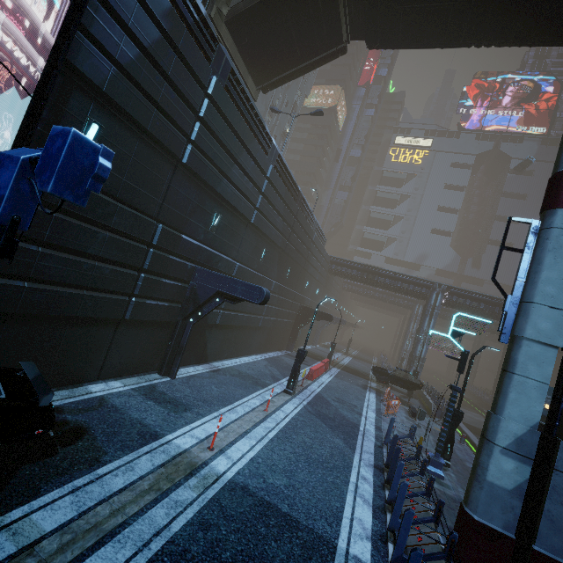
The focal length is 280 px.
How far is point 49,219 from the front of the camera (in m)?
6.97

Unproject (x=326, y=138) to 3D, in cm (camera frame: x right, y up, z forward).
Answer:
(1079, 3406, 6706)

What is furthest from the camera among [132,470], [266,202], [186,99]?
[266,202]

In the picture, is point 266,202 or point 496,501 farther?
point 266,202

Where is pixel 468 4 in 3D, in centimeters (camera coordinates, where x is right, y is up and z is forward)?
(856, 1267, 1289)

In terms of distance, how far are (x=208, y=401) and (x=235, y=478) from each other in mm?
4295

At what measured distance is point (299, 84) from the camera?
44.8 meters

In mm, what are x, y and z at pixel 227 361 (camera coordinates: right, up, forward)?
(-3411, -5020, 17750)

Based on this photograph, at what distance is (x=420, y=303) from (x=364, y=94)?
59749 millimetres

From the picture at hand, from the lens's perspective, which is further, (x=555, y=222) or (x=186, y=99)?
(x=186, y=99)

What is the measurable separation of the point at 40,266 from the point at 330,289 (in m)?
37.1

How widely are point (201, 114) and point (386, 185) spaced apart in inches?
2995

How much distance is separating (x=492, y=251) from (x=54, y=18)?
80192 millimetres

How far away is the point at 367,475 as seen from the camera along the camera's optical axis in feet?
31.1

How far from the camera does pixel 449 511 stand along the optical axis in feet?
29.4

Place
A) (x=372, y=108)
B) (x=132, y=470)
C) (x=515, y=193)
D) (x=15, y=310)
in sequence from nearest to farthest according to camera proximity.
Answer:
(x=132, y=470)
(x=15, y=310)
(x=515, y=193)
(x=372, y=108)

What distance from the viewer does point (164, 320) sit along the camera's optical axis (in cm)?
1167

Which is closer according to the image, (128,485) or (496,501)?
(128,485)

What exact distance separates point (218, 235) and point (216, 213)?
1.12 meters

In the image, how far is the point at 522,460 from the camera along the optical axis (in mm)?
6586

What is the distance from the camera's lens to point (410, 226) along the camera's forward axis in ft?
237

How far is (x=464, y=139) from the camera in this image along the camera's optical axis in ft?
235

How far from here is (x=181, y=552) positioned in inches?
191
